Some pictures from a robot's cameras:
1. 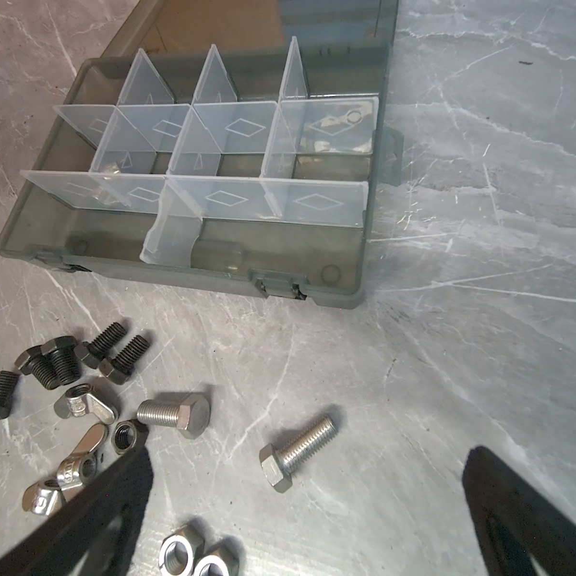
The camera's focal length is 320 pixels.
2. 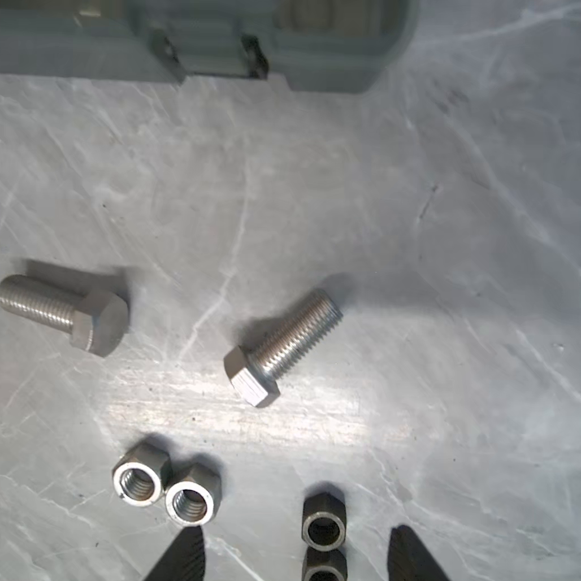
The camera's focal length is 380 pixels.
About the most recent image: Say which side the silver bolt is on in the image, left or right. Left.
